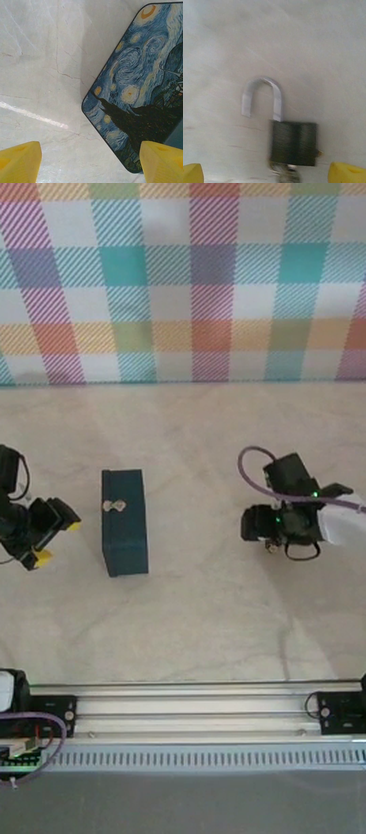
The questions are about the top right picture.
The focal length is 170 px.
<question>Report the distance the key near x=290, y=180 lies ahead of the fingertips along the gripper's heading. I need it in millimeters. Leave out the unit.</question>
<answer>21</answer>
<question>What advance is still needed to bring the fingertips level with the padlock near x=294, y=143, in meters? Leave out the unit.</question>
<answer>0.025</answer>
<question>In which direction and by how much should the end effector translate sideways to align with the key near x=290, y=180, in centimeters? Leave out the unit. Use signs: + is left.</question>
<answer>-1.9</answer>
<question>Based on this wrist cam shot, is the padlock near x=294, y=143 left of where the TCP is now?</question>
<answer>no</answer>
